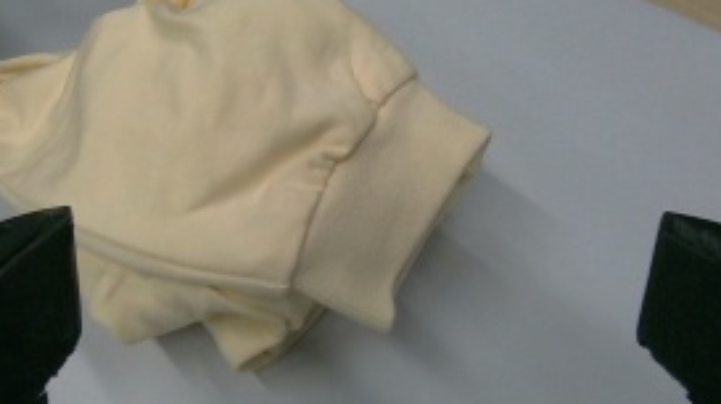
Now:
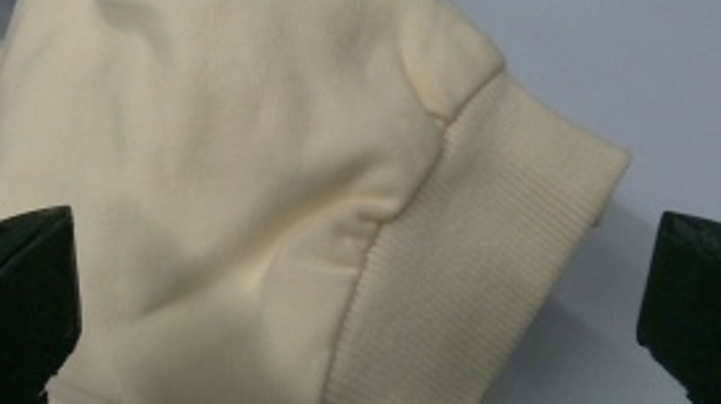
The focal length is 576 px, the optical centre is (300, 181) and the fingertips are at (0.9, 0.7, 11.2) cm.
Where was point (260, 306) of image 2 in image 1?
[262, 205]
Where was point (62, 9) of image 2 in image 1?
[129, 27]
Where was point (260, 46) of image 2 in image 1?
[264, 54]
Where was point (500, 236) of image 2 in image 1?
[410, 174]
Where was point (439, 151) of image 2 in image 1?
[373, 122]
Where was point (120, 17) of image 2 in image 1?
[173, 32]
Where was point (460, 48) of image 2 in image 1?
[389, 63]
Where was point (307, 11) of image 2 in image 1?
[294, 35]
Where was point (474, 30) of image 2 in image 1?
[397, 52]
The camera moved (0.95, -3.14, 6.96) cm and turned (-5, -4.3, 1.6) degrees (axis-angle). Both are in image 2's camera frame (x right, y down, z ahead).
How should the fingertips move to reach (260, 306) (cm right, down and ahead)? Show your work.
Same point in image 1: (262, 205)
Lens distortion: small
Without the rotation = (262, 205) rotated by (5, 4.3, -1.6) degrees = (305, 155)
Shift in y = 155 − 306 = -151 px
Pixels from centre = 155 − 181 = -26 px
Depth = (focal length × move down − pixels from centre × move ahead) / shift = (576 × (-3.14) − (-26) × 6.96) / (-151) = (-1808.64 − (-180.96)) / (-151) = -1627.68 / (-151) = 10.8 cm
Right of the camera = (x − centre x) × depth / focal length = (260 − 300) × 10.8 / 576 = -0.8 cm
Down from the camera = (y − centre y) × depth / focal length = (306 − 181) × 10.8 / 576 = 2.3 cm
From the fingertips = (right, down, depth) − fingertips = (-0.8, 2.3, 10.8) − (0.9, 0.7, 11.2) = (-1.7, 1.6, -0.4) cm
Between the fingers? maybe
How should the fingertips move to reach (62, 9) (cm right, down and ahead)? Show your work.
Same point in image 1: (129, 27)
Lens distortion: small
Without the rotation = (129, 27) rotated by (5, 4.3, -1.6) degrees = (166, -20)
Shift in x = 166 − 62 = 104 px
Pixels from centre = 166 − 300 = -134 px
Depth = (focal length × move right − pixels from centre × move ahead) / shift = (576 × 0.95 − (-134) × 6.96) / 104 = (547.2 − (-932.64)) / 104 = 1479.84 / 104 = 14.2 cm
Right of the camera = (x − centre x) × depth / focal length = (62 − 300) × 14.2 / 576 = -5.9 cm
Down from the camera = (y − centre y) × depth / focal length = (9 − 181) × 14.2 / 576 = -4.2 cm
From the fingertips = (right, down, depth) − fingertips = (-5.9, -4.2, 14.2) − (0.9, 0.7, 11.2) = (-6.8, -4.9, 3.0) cm
Between the fingers? no
